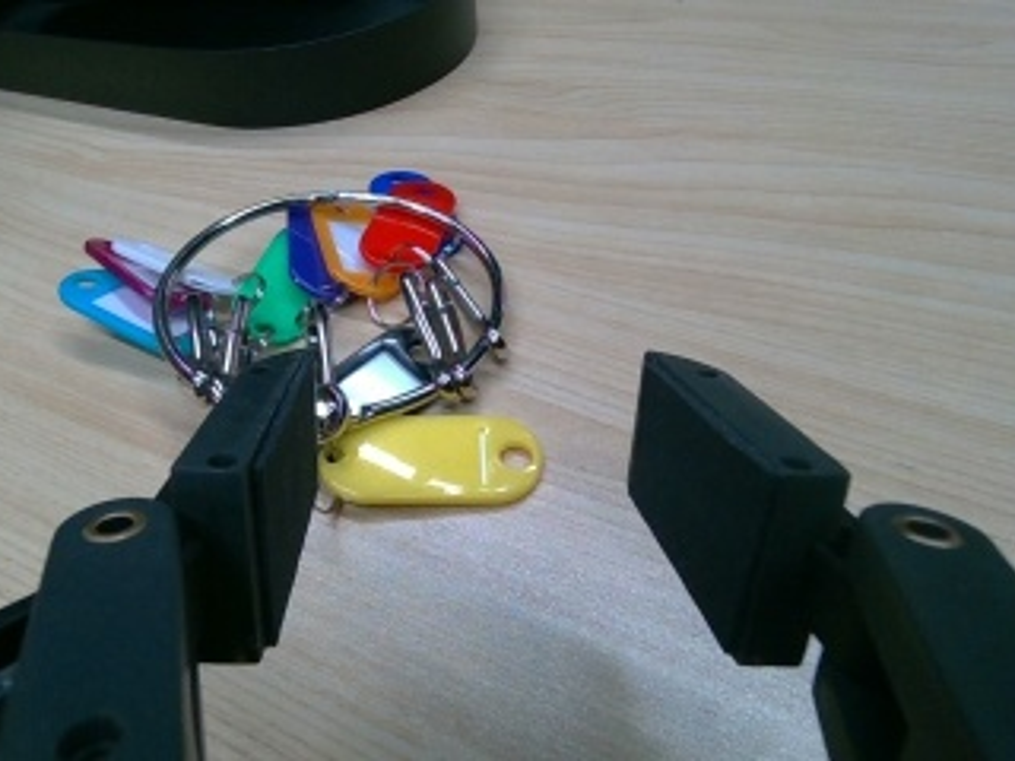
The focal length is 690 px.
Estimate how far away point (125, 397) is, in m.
0.18
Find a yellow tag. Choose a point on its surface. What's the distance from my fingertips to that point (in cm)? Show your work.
Where the fingertips would meet: at (475, 420), depth: about 11.2 cm
Yellow tag: at (423, 461), depth: about 14.7 cm
Ahead = object depth - fingertip depth = 14.7 - 11.2 = 3.5 cm
Right of the fingertips: about -0.8 cm
Down from the fingertips: about 1.1 cm
Total distance = sqrt(ahead^2 + right^2 + down^2) = sqrt(3.5^2 + (-0.8)^2 + 1.1^2) = 3.8 cm
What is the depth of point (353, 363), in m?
0.17
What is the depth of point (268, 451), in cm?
7.6
